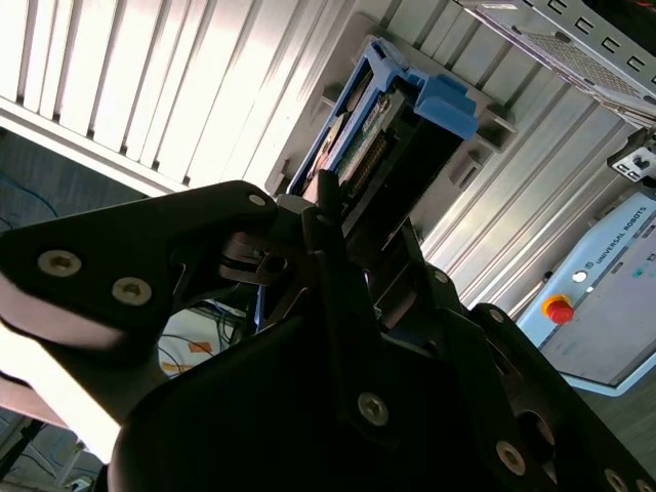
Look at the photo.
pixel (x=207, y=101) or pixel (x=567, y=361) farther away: Pixel (x=567, y=361).
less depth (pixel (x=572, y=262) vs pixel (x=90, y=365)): Pixel (x=90, y=365).
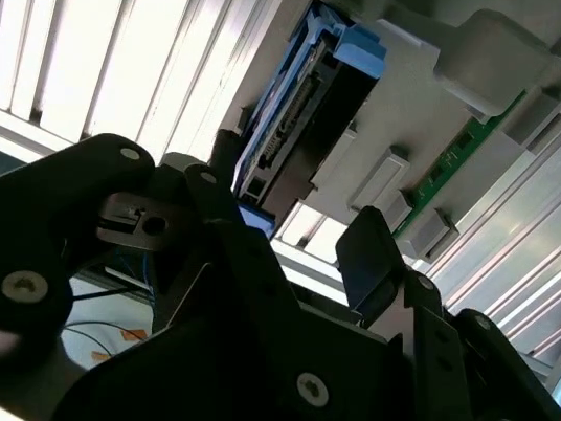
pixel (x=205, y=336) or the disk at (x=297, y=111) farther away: The disk at (x=297, y=111).
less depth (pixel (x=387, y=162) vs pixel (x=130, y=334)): Pixel (x=387, y=162).
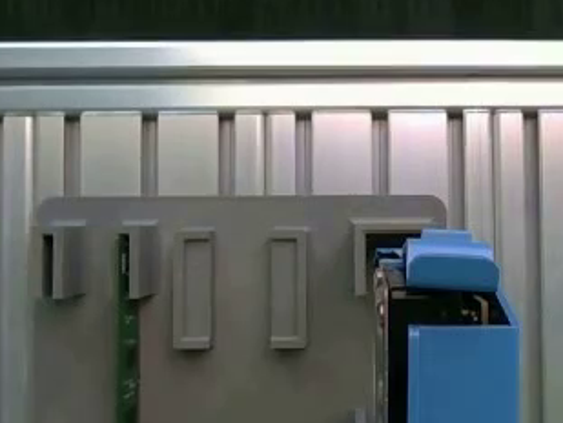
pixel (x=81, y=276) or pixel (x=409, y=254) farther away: Pixel (x=81, y=276).
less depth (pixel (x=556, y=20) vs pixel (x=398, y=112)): Pixel (x=398, y=112).
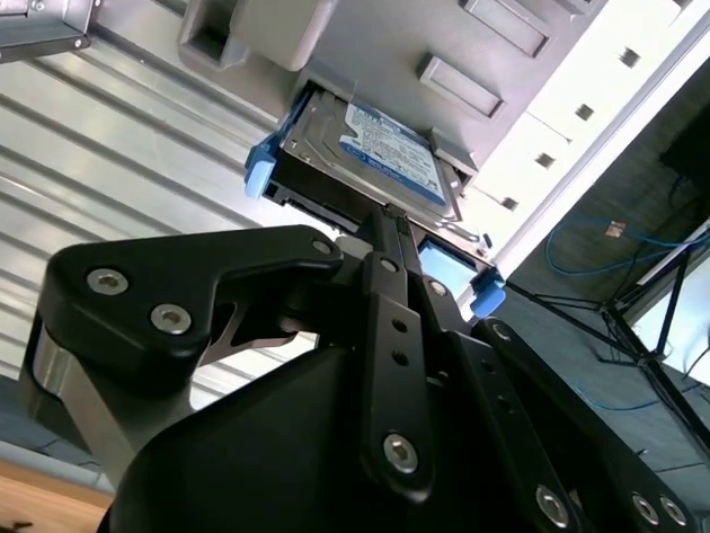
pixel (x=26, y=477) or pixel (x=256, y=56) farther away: Pixel (x=26, y=477).
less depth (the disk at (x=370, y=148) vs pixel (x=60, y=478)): The disk at (x=370, y=148).
